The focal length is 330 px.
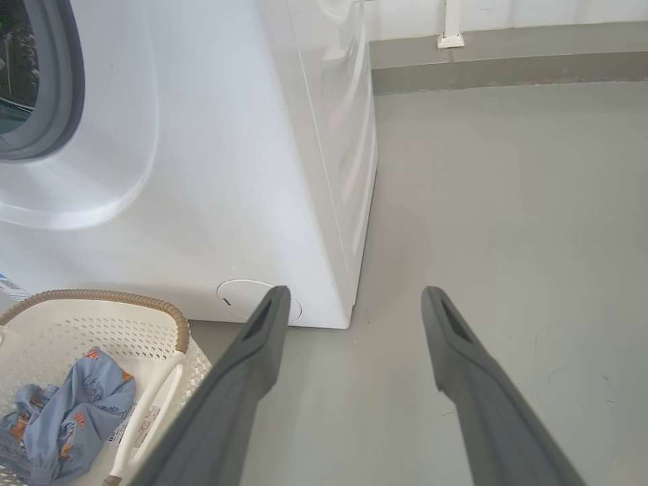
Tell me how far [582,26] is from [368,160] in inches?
33.13

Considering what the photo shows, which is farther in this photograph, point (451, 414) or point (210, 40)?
point (451, 414)

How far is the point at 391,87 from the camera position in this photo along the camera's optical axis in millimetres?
900

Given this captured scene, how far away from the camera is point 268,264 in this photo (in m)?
0.35

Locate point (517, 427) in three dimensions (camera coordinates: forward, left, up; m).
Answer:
(0.059, -0.035, -0.034)

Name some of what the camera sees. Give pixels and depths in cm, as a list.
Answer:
- grey gasket [65, 88]: 25.2 cm

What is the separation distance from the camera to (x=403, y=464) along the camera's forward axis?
0.34m

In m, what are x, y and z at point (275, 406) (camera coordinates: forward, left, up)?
(0.403, 0.057, -0.195)

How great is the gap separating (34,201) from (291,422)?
0.37m

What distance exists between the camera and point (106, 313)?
430mm

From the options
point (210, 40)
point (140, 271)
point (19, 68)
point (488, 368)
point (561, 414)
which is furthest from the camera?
point (19, 68)

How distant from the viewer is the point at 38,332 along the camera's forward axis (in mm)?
438

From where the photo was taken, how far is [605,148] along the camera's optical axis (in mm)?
604

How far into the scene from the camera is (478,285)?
18.14 inches

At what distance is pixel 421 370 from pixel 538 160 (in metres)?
0.48

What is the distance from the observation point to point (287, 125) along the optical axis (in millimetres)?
222

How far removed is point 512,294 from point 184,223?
0.41 metres

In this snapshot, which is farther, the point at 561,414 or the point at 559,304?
the point at 559,304
